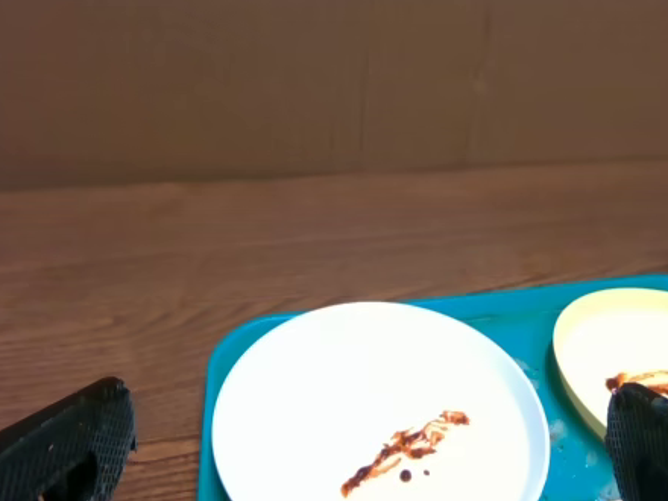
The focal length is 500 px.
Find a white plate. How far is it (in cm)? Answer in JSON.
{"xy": [354, 374], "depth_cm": 32.5}
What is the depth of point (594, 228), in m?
0.54
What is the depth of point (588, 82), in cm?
64.6
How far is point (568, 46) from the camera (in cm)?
61.4
